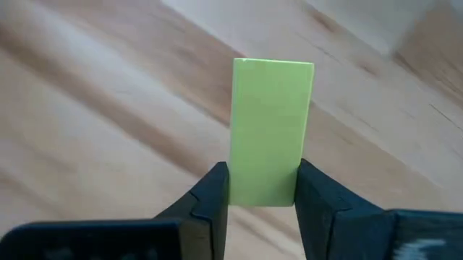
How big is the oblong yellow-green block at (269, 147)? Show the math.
Physical size ≈ 5.7 cm
Endpoints: (266, 206), (274, 61)
Size in the image = sqrt((274 - 266)^2 + (206 - 61)^2) = 145 px
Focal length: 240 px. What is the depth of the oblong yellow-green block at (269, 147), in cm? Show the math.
Distance = focal length * physical size / size in the image = 240 * 5.7 / 145 = 9.4 cm
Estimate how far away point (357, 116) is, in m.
0.143
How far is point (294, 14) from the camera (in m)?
0.133
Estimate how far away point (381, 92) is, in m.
0.138
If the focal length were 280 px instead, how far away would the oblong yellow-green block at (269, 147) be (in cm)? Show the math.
Distance = focal length * physical size / size in the image = 280 * 5.7 / 145 = 11.0 cm
